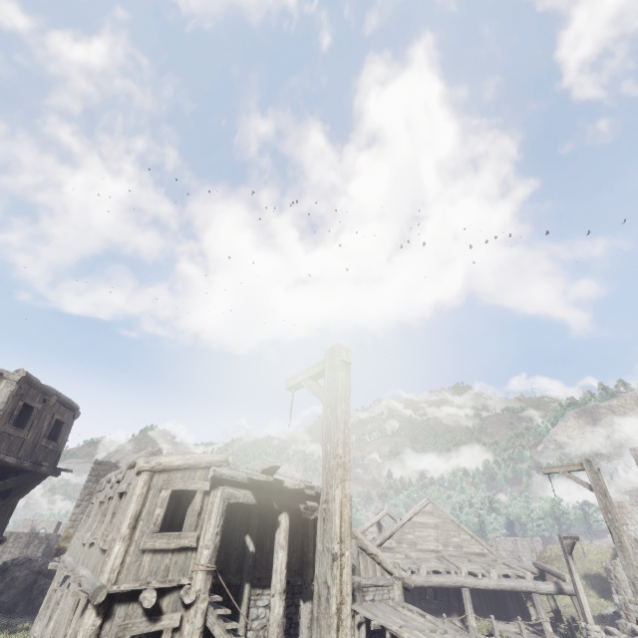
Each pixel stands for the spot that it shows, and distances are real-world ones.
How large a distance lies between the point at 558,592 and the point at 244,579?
1847 cm

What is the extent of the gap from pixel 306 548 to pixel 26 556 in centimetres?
1788

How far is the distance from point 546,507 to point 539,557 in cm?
4905

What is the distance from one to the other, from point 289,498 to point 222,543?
2.77 meters

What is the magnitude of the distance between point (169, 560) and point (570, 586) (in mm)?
22266

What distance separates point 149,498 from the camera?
8.30m

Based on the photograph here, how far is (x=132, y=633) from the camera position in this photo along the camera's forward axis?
695 cm

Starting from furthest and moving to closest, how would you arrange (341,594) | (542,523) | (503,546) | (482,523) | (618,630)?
(542,523)
(482,523)
(503,546)
(618,630)
(341,594)

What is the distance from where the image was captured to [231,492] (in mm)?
9281

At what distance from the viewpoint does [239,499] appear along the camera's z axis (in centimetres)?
933

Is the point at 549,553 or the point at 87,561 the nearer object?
the point at 87,561

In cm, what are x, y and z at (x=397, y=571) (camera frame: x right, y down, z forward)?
(342, 1103, 1393)

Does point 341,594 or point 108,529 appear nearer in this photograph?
point 341,594

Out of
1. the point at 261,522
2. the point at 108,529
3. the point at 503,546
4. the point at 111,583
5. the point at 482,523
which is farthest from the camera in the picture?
the point at 482,523

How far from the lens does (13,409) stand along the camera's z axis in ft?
41.1

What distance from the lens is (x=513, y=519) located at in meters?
64.7

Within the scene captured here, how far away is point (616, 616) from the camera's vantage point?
797 inches

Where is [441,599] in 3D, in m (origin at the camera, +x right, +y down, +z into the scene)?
(6.99, 16.05, 18.25)

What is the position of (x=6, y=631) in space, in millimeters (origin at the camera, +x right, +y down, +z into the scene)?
(-12208, 12208, 12461)

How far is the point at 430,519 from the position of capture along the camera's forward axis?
20.9 meters

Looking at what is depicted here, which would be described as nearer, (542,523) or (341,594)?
(341,594)

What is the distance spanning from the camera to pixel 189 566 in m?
8.20

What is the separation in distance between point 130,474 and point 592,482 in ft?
44.7
